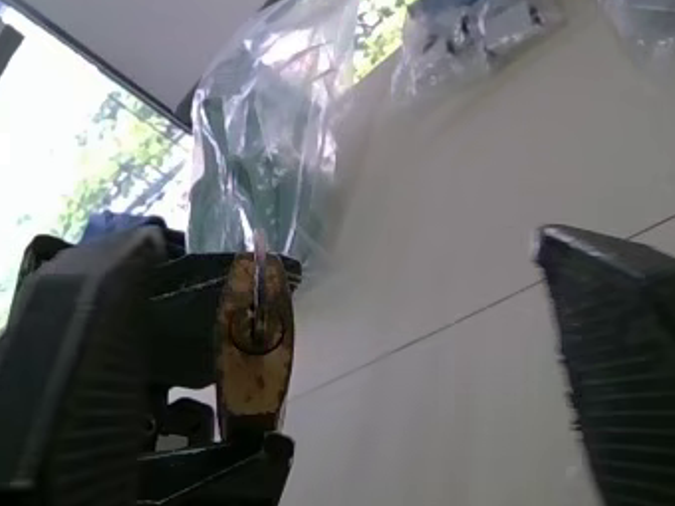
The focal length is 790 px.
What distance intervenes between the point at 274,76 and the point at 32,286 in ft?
1.979

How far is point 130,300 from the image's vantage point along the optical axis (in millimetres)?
81

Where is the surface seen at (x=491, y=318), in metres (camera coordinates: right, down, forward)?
(0.072, 0.030, 0.376)

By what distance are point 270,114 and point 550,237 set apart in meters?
0.567

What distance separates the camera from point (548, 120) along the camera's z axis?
434mm

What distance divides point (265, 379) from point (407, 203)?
39.1 cm

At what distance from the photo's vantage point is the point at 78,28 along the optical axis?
83.7 centimetres

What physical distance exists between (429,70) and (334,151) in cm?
11.5

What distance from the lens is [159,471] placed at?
0.513 feet

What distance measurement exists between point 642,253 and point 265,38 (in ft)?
2.069

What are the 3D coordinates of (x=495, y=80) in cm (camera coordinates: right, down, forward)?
(10.2, -11.3, 51.0)

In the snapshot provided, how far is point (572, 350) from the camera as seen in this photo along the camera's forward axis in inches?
3.76

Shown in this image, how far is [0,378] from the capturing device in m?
0.065

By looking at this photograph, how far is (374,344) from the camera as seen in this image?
1.497ft

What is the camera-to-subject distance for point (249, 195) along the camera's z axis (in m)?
0.617

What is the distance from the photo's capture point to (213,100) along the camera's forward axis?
0.681m

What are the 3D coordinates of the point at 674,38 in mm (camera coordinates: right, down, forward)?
(155, -99, 362)
